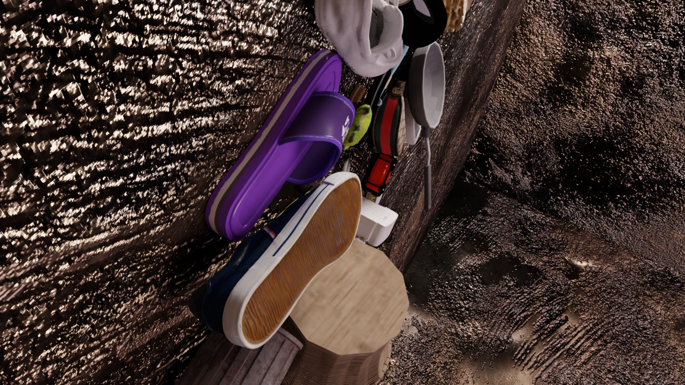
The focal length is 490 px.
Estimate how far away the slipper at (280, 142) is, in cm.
58.8
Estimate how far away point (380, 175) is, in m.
1.057
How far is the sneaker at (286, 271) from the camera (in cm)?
61.5
